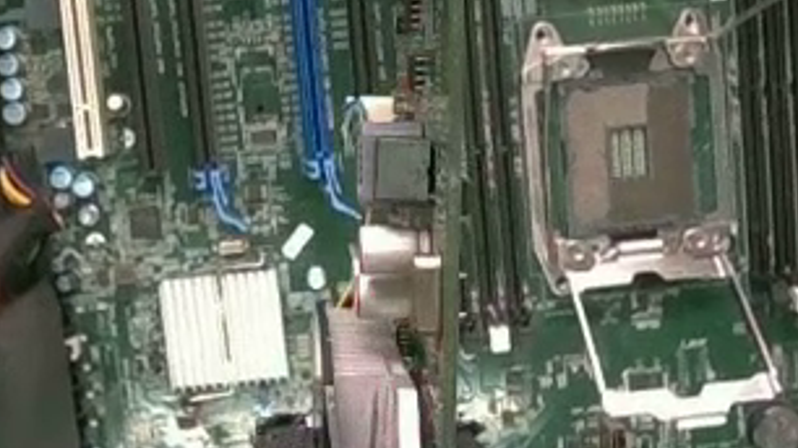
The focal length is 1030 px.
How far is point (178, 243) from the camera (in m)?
0.385
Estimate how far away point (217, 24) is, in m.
0.379
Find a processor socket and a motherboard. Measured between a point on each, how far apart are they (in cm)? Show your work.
Processor socket: at (621, 118), depth ≈ 38.3 cm
Motherboard: at (222, 74), depth ≈ 38.0 cm
Difference across the image ≈ 14.9 cm
Depth difference = 38.3 - 38.0 = 0.3 cm
Total distance = √(difference across the image² + depth difference²) = √(14.9² + 0.3²) = 14.9 cm
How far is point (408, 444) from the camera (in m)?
0.122
